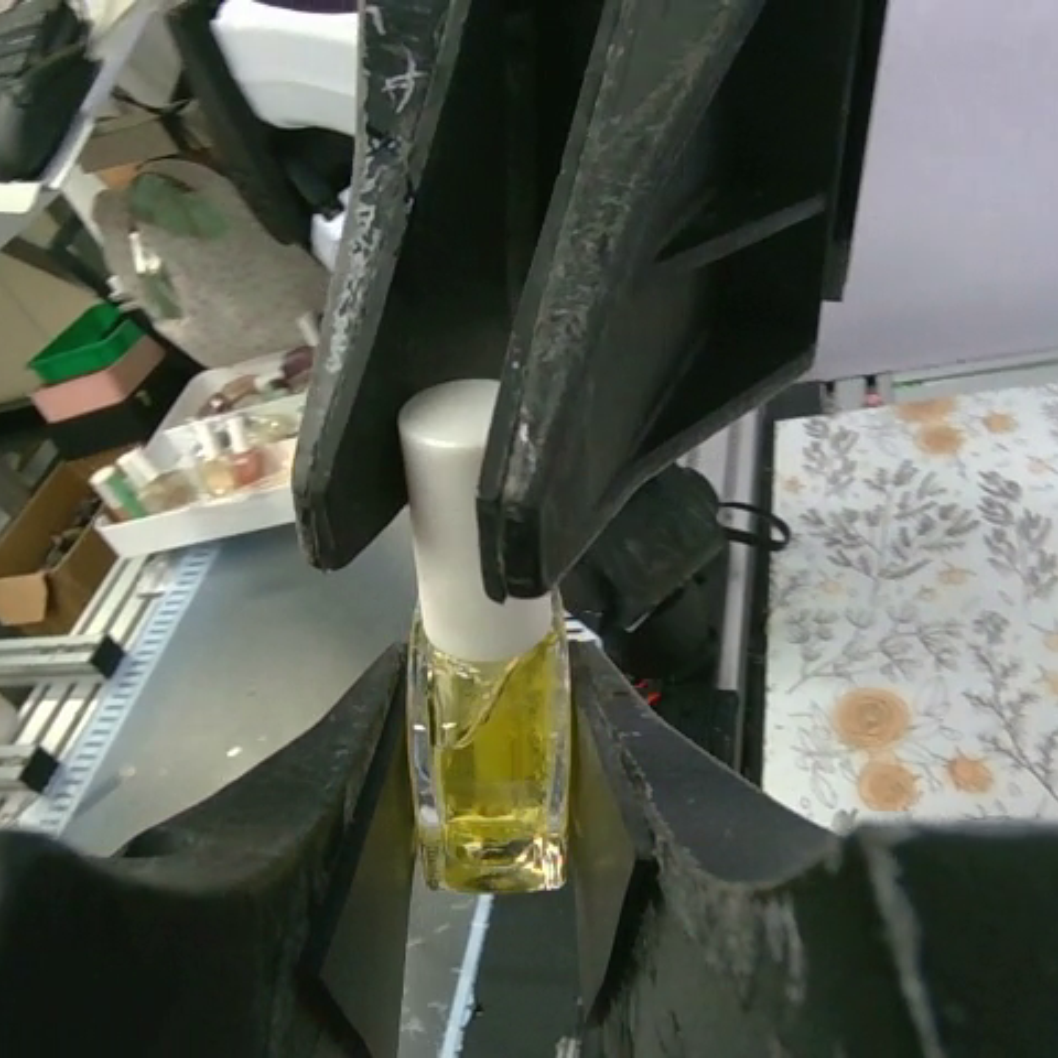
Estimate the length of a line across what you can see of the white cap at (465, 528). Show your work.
Real span ≈ 3.4 cm
Edges: (431, 389), (499, 661)
Apparent span = √((499 - 431)² + (661 - 389)²) = 280 px
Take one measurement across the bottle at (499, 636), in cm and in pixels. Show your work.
Real span ≈ 1.9 cm
Edges: (412, 639), (562, 634)
Apparent span = √((562 - 412)² + (639 - 634)²) = 150 px
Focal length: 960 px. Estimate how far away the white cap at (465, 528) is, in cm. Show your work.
Depth = focal length · real span / apparent span = 960 · 3.4 / 280 = 11.7 cm
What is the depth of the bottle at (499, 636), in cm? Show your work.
Depth = focal length · real span / apparent span = 960 · 1.9 / 150 = 12.2 cm
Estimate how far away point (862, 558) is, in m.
0.581
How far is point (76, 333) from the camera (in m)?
2.416
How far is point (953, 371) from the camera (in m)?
0.694
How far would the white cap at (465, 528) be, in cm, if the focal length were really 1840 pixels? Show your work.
Depth = focal length · real span / apparent span = 1840 · 3.4 / 280 = 22.3 cm
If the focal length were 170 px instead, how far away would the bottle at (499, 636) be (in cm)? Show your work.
Depth = focal length · real span / apparent span = 170 · 1.9 / 150 = 2.2 cm
